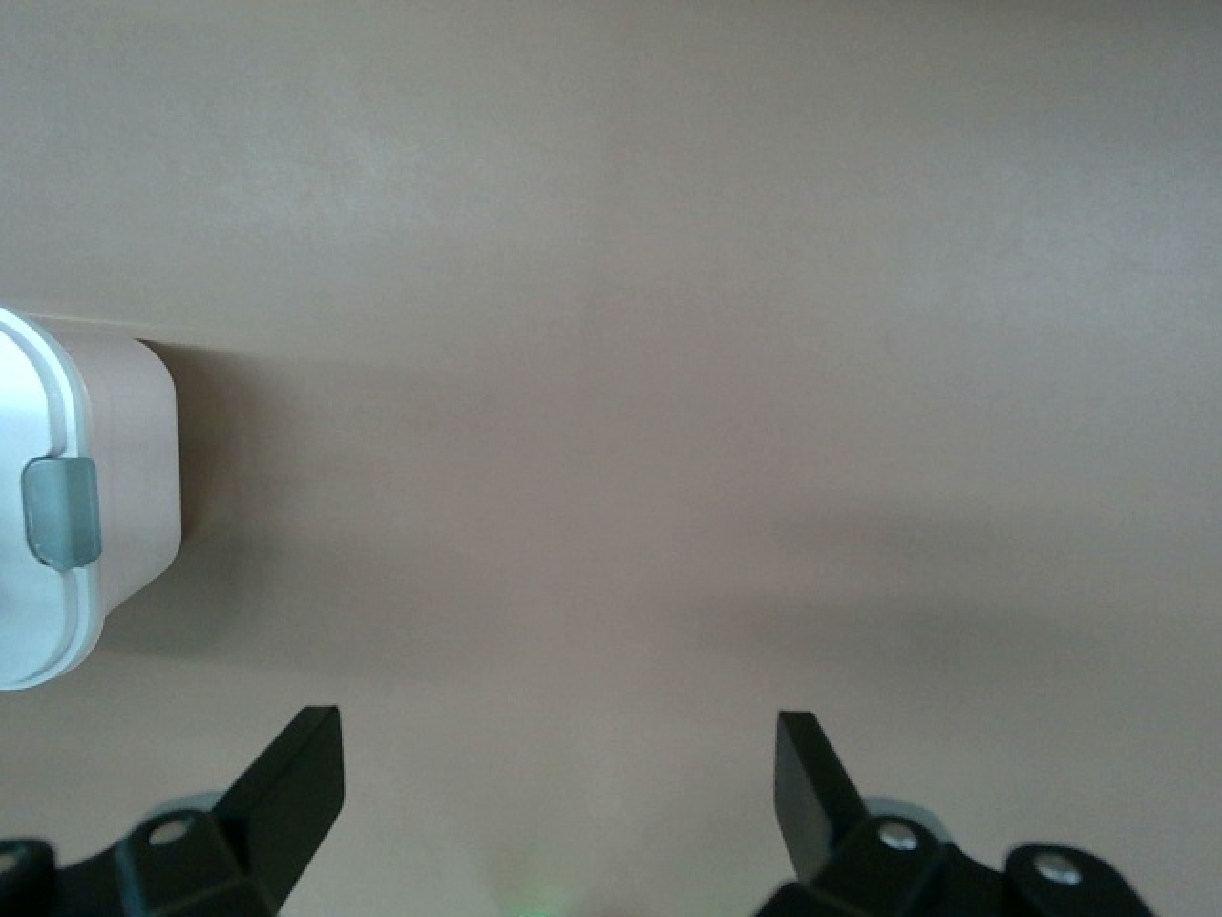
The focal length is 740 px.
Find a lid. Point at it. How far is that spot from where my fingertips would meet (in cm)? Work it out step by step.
Where the fingertips would meet: at (567, 730), depth ≈ 16.4 cm
Lid: at (52, 616), depth ≈ 43.1 cm
Ahead = object depth − fingertip depth = 43.1 − 16.4 = 26.7 cm
Right of the fingertips ≈ -32.1 cm
Down from the fingertips ≈ 3.1 cm
Distance = √(ahead² + right² + down²) = √(26.7² + (-32.1)² + 3.1²) = 41.9 cm
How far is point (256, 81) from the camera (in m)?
0.528
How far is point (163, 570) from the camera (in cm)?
57.7
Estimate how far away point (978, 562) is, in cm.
58.6
